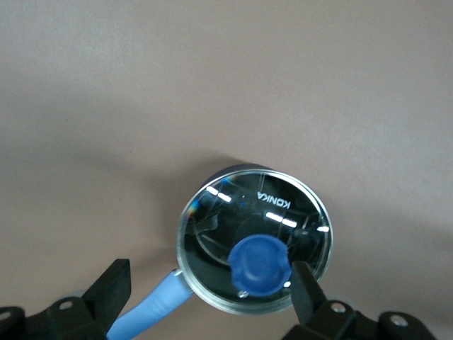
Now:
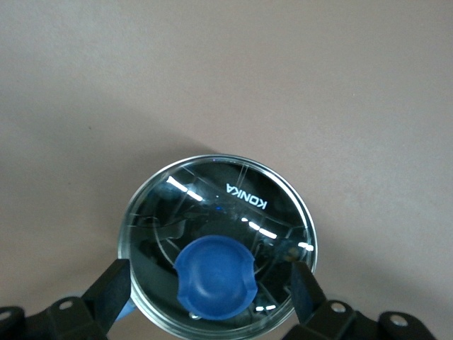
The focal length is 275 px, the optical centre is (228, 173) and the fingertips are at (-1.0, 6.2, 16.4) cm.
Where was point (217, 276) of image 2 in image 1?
[260, 264]
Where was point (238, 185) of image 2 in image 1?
[265, 191]
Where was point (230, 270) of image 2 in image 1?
[269, 259]
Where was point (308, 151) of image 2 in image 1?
[316, 150]
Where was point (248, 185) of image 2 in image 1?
[274, 191]
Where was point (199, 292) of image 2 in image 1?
[248, 277]
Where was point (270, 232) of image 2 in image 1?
[291, 221]
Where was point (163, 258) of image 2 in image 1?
[202, 251]
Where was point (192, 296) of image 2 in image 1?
[243, 280]
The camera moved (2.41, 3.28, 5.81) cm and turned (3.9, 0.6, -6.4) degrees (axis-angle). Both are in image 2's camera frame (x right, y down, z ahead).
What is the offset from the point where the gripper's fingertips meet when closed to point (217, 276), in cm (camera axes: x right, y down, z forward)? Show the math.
Match in image 1: (260, 264)
Lens distortion: small
Corrected for the turn = (260, 264) rotated by (-3.9, -0.6, 6.4) degrees = (246, 288)
Parallax in x = 246 − 217 = 29 px
Pixels from centre = 246 − 228 = 18 px
Depth = (focal length × move right − pixels from centre × move ahead) ÷ parallax = (275 × 2.41 − 18 × 5.81) ÷ 29 = (662.75 − 104.58) ÷ 29 = 558.17 ÷ 29 = 19.2 cm
Right of the camera = (x − centre x) × depth ÷ focal length = (217 − 228) × 19.2 ÷ 275 = -0.8 cm
Down from the camera = (y − centre y) × depth ÷ focal length = (276 − 173) × 19.2 ÷ 275 = 7.2 cm
From the fingertips = (right, down, depth) − fingertips = (-0.8, 7.2, 19.2) − (-1.0, 6.2, 16.4) = (0.2, 1.0, 2.8) cm
Between the fingers? no
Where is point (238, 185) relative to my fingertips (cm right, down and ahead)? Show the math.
Match in image 1: (265, 191)
Lens distortion: small
Corrected for the turn = (265, 191) rotated by (-3.9, -0.6, 6.4) degrees = (259, 214)
Parallax in y = 214 − 185 = 29 px
Pixels from centre = 214 − 173 = 41 px
Depth = (focal length × move down − pixels from centre × move ahead) ÷ parallax = (275 × 3.28 − 41 × 5.81) ÷ 29 = (902 − 238.21) ÷ 29 = 663.79 ÷ 29 = 22.9 cm
Right of the camera = (x − centre x) × depth ÷ focal length = (238 − 228) × 22.9 ÷ 275 = 0.8 cm
Down from the camera = (y − centre y) × depth ÷ focal length = (185 − 173) × 22.9 ÷ 275 = 1.0 cm
From the fingertips = (right, down, depth) − fingertips = (0.8, 1.0, 22.9) − (-1.0, 6.2, 16.4) = (1.8, -5.2, 6.5) cm
Between the fingers? no
